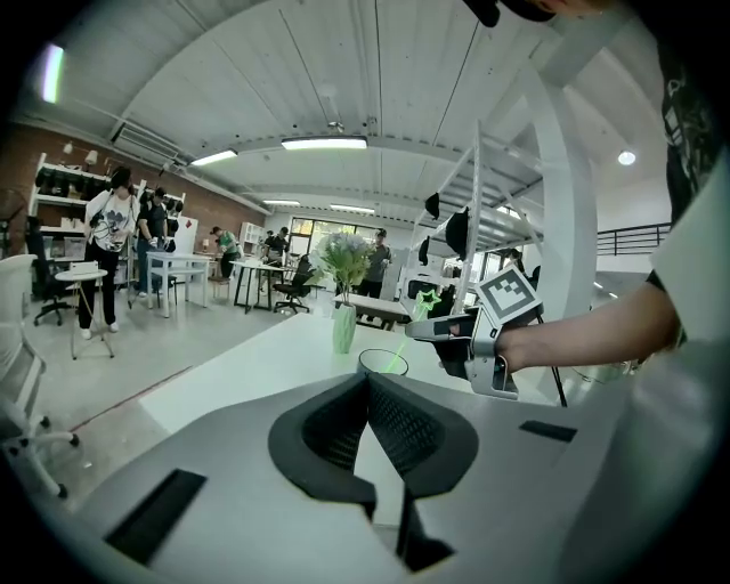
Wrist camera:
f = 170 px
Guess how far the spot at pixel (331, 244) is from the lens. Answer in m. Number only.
0.42

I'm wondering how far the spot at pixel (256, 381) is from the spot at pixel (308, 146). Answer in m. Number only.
4.03

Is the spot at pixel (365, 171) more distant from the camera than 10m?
nope

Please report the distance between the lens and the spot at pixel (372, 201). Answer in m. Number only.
5.54

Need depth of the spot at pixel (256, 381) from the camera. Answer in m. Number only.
0.34

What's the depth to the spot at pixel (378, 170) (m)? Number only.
4.12

